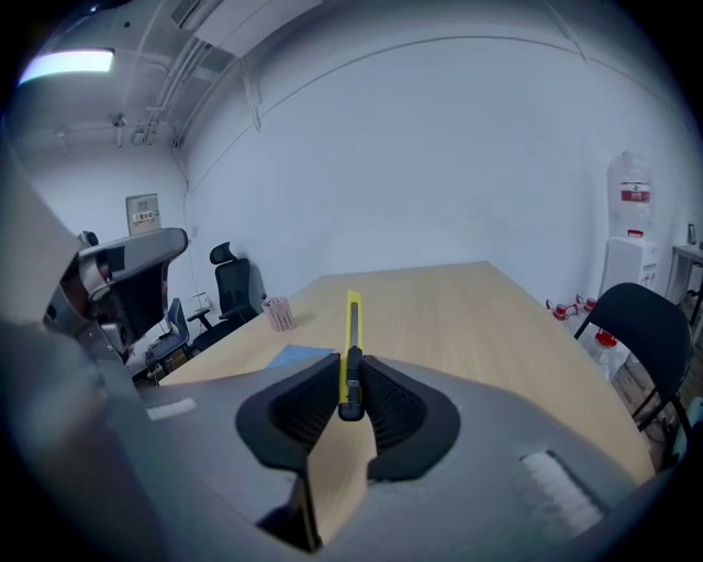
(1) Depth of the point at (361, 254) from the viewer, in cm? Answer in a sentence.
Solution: That's 95.5 centimeters.
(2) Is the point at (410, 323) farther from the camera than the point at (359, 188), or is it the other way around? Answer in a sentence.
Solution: I'd go with the point at (359, 188).
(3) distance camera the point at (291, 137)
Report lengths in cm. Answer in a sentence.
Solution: I'd estimate 85.3 centimeters.
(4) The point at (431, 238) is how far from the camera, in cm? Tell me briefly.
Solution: 78.8 centimeters from the camera.
